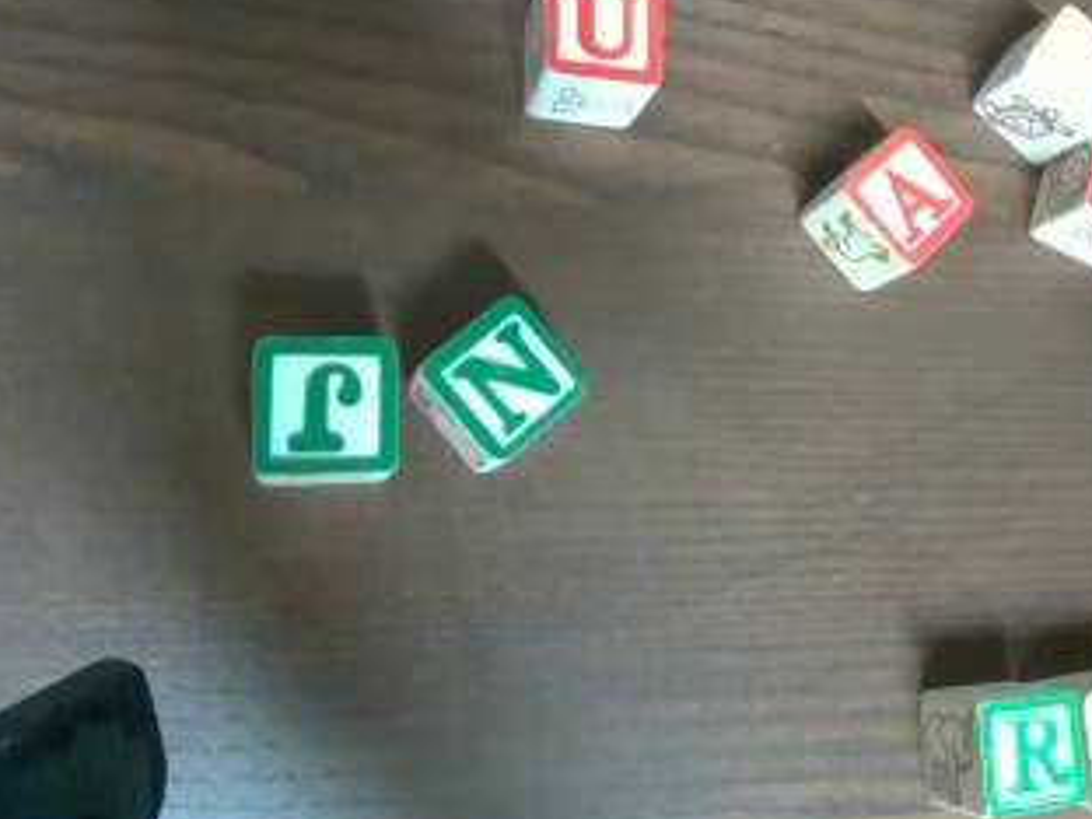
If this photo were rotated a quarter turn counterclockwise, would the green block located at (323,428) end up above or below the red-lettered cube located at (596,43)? below
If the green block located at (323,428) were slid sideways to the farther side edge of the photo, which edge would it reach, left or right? right
